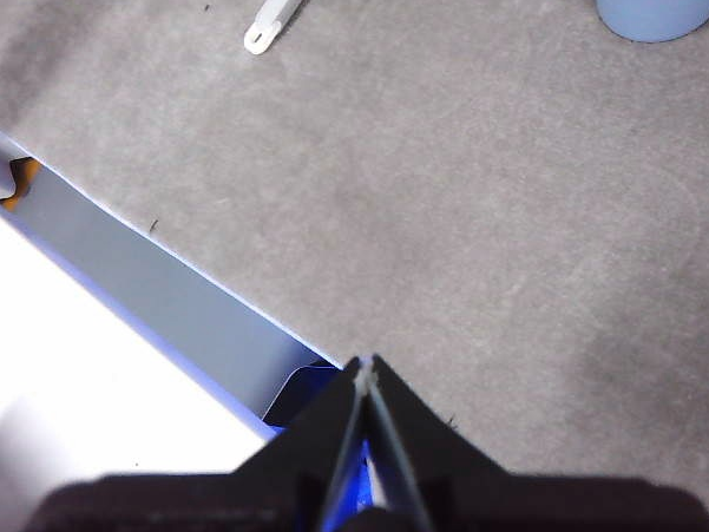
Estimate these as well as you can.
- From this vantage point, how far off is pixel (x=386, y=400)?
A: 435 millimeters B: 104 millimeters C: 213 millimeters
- B
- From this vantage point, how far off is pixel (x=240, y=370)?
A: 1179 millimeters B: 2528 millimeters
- A
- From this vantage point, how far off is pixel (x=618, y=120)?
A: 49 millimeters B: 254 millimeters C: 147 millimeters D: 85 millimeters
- B
